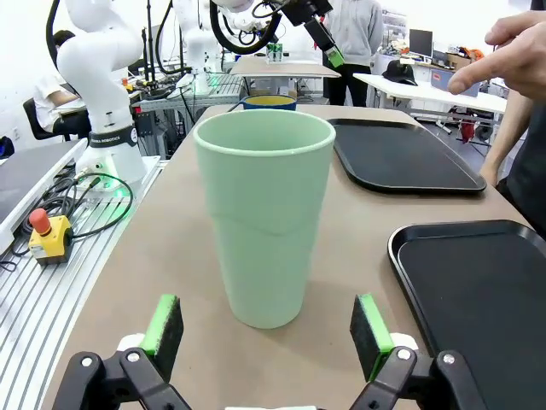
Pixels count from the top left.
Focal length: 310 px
Prompt: Quick check: how far is pixel (117, 326) from pixel (59, 240) (millimeters)?
Response: Just about 349 mm.

Prompt: Range to pixel (26, 93) (millimeters)?
Response: I'd estimate 2213 mm.

Prompt: Compute the depth of pixel (59, 240) in camera coordinates. (Unit: millimeters)
Response: 474 mm from the camera.

Prompt: Estimate the distance that separates pixel (26, 93) and pixel (278, 242). (Unit: millimeters)
Response: They're about 3444 mm apart.

Prompt: In this image, is pixel (311, 339) over 100 mm away from the camera? Answer yes or no.
Response: Yes

Prompt: Could you check which is nearer to the camera, pixel (287, 73) or pixel (319, 295)?
Response: pixel (319, 295)

Prompt: Out of pixel (278, 242) and pixel (117, 326), which one is the farther away?
Response: Farther: pixel (117, 326)

